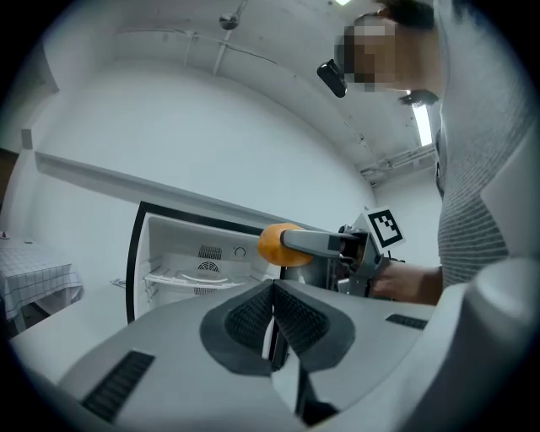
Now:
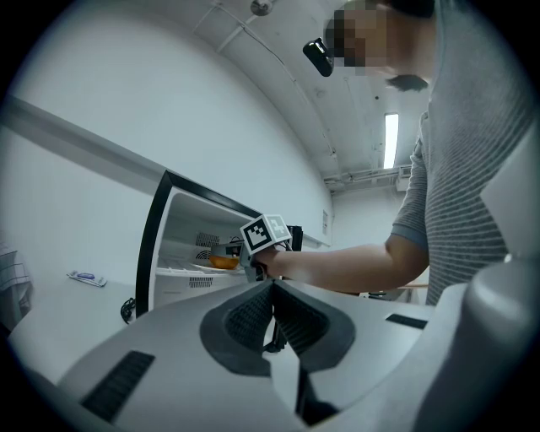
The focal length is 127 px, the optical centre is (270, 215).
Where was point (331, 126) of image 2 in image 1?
[351, 112]
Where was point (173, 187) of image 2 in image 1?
[146, 213]
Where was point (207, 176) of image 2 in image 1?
[225, 191]
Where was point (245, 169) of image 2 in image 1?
[263, 177]
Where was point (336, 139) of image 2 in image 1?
[361, 124]
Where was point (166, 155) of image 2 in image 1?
[185, 179]
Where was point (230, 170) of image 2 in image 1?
[247, 180]
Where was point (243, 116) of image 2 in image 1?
[253, 126]
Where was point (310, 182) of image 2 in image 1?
[342, 177]
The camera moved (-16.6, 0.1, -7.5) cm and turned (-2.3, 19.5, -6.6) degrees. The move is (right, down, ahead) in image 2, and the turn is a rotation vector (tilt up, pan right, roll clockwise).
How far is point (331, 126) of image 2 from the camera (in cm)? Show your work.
Same point in image 1: (351, 112)
Lens distortion: too large to triangulate
Depth by eye: about 184.2 cm
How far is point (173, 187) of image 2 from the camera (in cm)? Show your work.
Same point in image 1: (146, 213)
Lens distortion: too large to triangulate
Depth by eye: about 19.1 cm
